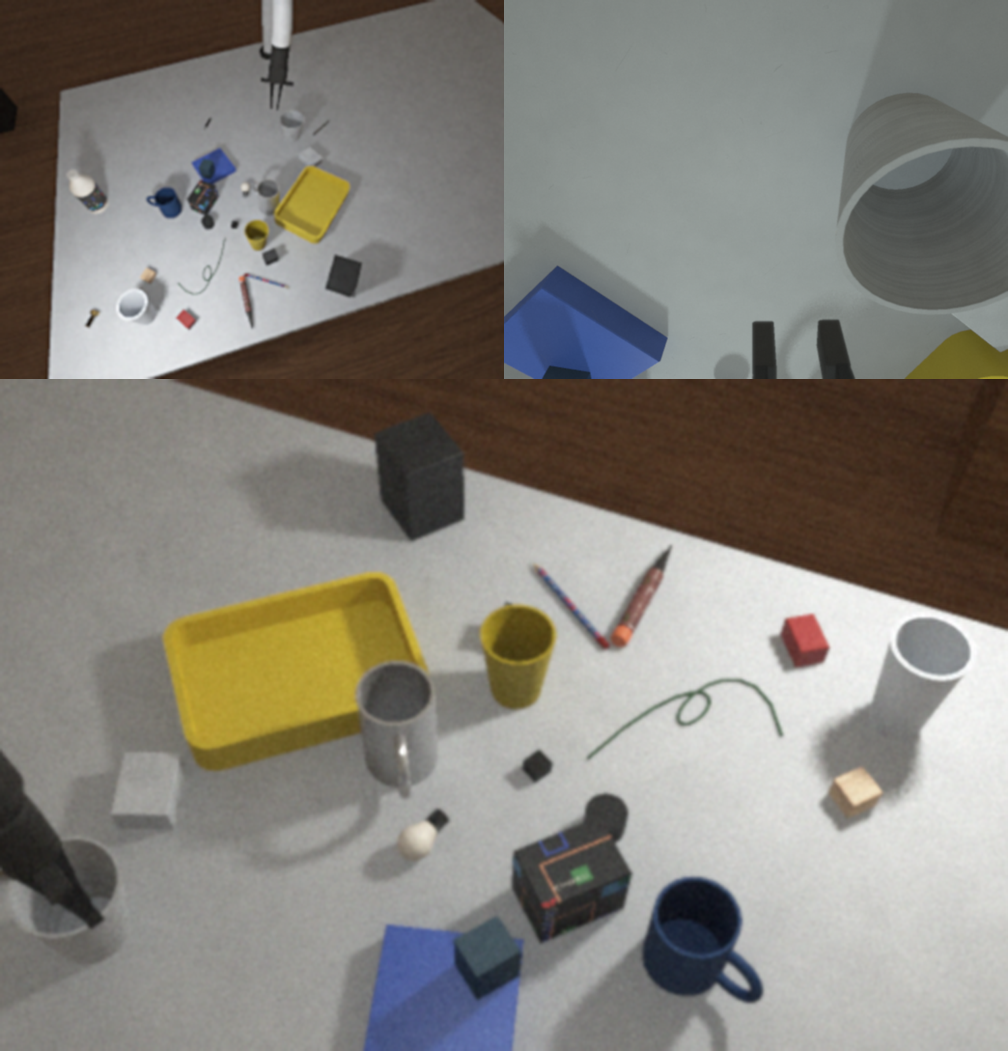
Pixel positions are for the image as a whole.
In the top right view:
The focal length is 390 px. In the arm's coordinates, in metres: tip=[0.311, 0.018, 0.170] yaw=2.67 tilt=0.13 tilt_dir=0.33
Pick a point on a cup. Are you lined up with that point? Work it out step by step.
Cup: pixel (924, 207)
Where the gripper would land: (795, 147)
Error right in the picture ≈ 0.070 m
Error up in the picture ≈ -0.024 m
Picture right, in the arm's axes = (cos(yaw), sin(yaw)) = (cos(2.67), sin(2.67)) = (-0.891, 0.454)
Picture up, in the arm's axes = (-sin(yaw), cos(yaw)) = (-0.454, -0.891)
Move = error right * picture right + error up * picture up = 0.070 * (-0.891, 0.454) + (-0.024) * (-0.454, -0.891) = (-0.051, 0.053) m
Goal = tip + move = (0.311, 0.018) + (-0.051, 0.053) = (0.260, 0.071) m
Length of the move = sqrt((-0.051)^2 + 0.053^2) = 0.074 m
Lined up (within 0.02 m)? 0.074 >= 0.02, so no
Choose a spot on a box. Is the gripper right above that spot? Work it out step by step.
Box: pixel (577, 333)
Where the gripper would land: (795, 147)
Error right in the picture ≈ -0.159 m
Error up in the picture ≈ -0.148 m
Picture right, in the arm's axes = (cos(yaw), sin(yaw)) = (cos(2.67), sin(2.67)) = (-0.891, 0.454)
Picture up, in the arm's axes = (-sin(yaw), cos(yaw)) = (-0.454, -0.891)
Move = error right * picture right + error up * picture up = -0.159 * (-0.891, 0.454) + (-0.148) * (-0.454, -0.891) = (0.209, 0.060) m
Goal = tip + move = (0.311, 0.018) + (0.209, 0.060) = (0.520, 0.078) m
Length of the move = sqrt(0.209^2 + 0.060^2) = 0.217 m
Lined up (within 0.02 m)? 0.217 >= 0.02, so no
